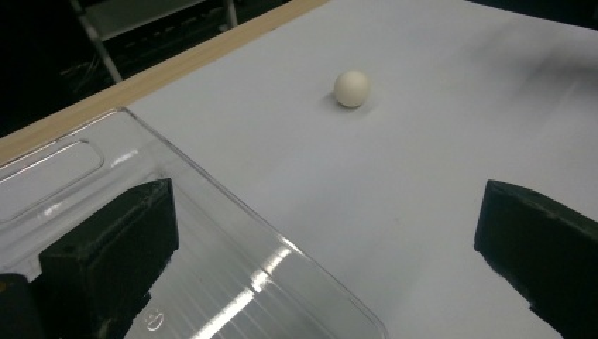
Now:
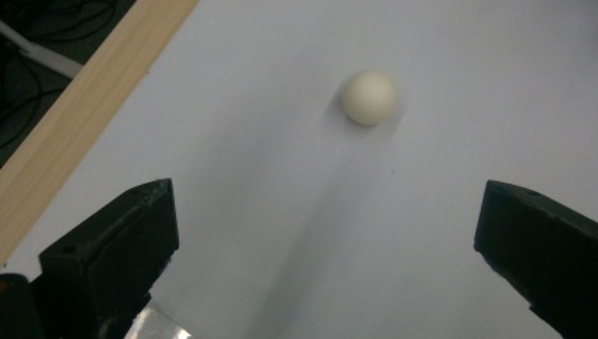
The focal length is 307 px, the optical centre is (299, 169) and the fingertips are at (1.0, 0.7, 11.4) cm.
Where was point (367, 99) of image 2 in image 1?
[350, 87]
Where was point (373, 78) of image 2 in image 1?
[353, 73]
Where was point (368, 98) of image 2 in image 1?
[350, 86]
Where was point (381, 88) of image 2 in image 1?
[359, 79]
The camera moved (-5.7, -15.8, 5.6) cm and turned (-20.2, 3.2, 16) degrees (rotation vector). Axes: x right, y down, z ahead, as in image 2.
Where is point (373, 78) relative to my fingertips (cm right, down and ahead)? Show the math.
In image 1: (353, 73)
Lens distortion: small
Corrected for the turn = (353, 73) rotated by (20.2, -3.2, -16) degrees = (294, -77)
Parallax in y = -77 − 78 = -155 px
Pixels from centre = -77 − 169 = -246 px
Depth = (focal length × move down − pixels from centre × move ahead) ÷ parallax = (307 × (-15.8) − (-246) × 5.6) ÷ (-155) = (-4850.6 − (-1377.6)) ÷ (-155) = -3473 ÷ (-155) = 22.4 cm
Right of the camera = (x − centre x) × depth ÷ focal length = (373 − 299) × 22.4 ÷ 307 = 5.4 cm
Down from the camera = (y − centre y) × depth ÷ focal length = (78 − 169) × 22.4 ÷ 307 = -6.6 cm
From the fingertips = (right, down, depth) − fingertips = (5.4, -6.6, 22.4) − (1.0, 0.7, 11.4) = (4.4, -7.3, 11.0) cm
Would the fingertips close on that exact spot? no
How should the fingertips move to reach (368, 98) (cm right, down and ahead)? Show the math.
In image 1: (350, 86)
Lens distortion: small
Corrected for the turn = (350, 86) rotated by (20.2, -3.2, -16) degrees = (294, -58)
Parallax in y = -58 − 98 = -156 px
Pixels from centre = -58 − 169 = -227 px
Depth = (focal length × move down − pixels from centre × move ahead) ÷ parallax = (307 × (-15.8) − (-227) × 5.6) ÷ (-156) = (-4850.6 − (-1271.2)) ÷ (-156) = -3579.4 ÷ (-156) = 22.9 cm
Right of the camera = (x − centre x) × depth ÷ focal length = (368 − 299) × 22.9 ÷ 307 = 5.1 cm
Down from the camera = (y − centre y) × depth ÷ focal length = (98 − 169) × 22.9 ÷ 307 = -5.3 cm
From the fingertips = (right, down, depth) − fingertips = (5.1, -5.3, 22.9) − (1.0, 0.7, 11.4) = (4.1, -6.0, 11.5) cm
Would the fingertips close on that exact spot? no
